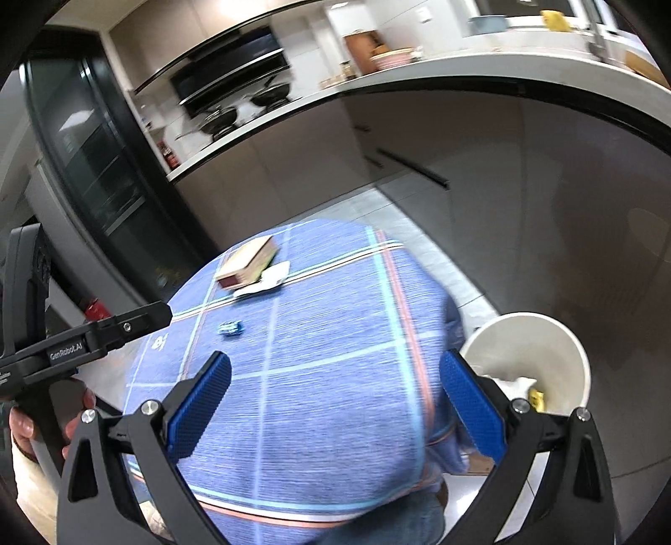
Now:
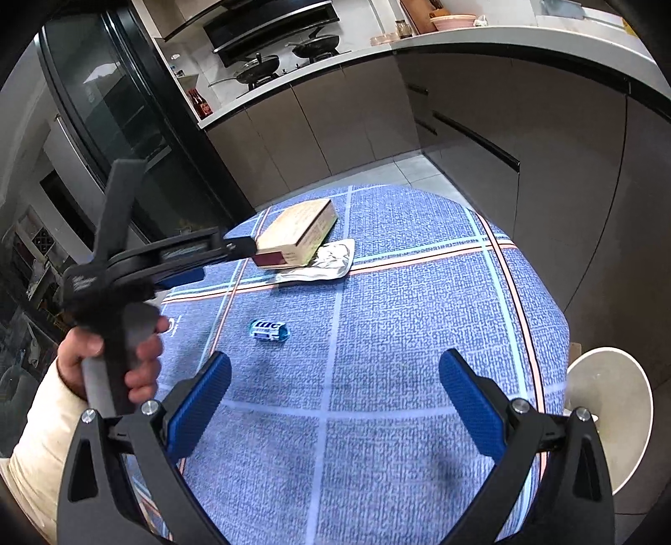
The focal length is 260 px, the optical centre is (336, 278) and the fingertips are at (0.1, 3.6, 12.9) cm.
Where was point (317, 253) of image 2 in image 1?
[262, 273]
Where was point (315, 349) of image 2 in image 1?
[261, 334]
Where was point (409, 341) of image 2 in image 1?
[320, 318]
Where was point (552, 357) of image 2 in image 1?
[425, 314]
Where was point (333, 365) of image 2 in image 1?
[272, 342]
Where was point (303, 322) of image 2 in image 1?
[253, 320]
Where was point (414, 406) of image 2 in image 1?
[323, 357]
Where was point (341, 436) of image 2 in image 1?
[277, 384]
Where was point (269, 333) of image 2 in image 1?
[229, 328]
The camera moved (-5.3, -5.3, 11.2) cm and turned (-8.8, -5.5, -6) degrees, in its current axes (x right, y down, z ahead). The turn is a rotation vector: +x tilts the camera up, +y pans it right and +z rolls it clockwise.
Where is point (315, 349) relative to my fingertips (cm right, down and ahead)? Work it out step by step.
Same point in image 1: (261, 334)
Lens distortion: small
Corrected for the turn = (261, 334) rotated by (8.8, 5.5, 6) degrees = (285, 286)
Parallax in y = 286 − 349 = -63 px
Pixels from centre = 286 − 278 = 8 px
Depth = (focal length × move down − pixels from centre × move ahead) / parallax = (260 × (-5.3) − 8 × 11.2) / (-63) = (-1378 − 89.6) / (-63) = -1467.6 / (-63) = 23.3 cm
Right of the camera = (x − centre x) × depth / focal length = (315 − 336) × 23.3 / 260 = -1.9 cm
Down from the camera = (y − centre y) × depth / focal length = (349 − 278) × 23.3 / 260 = 6.4 cm
Offset = (right, down, depth) − fingertips = (-1.9, 6.4, 23.3) − (0.1, 3.6, 12.9) = (-2.0, 2.8, 10.4) cm
Would closing now pinch that exact spot? no
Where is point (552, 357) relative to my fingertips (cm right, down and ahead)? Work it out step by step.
Same point in image 1: (425, 314)
Lens distortion: too large to triangulate
Depth ≈ 14.4 cm
Right of the camera ≈ 17.0 cm
Down from the camera ≈ 6.2 cm
Offset = (right, down, depth) − fingertips = (17.0, 6.2, 14.4) − (0.1, 3.6, 12.9) = (16.9, 2.6, 1.5) cm
Would closing now pinch that exact spot? no
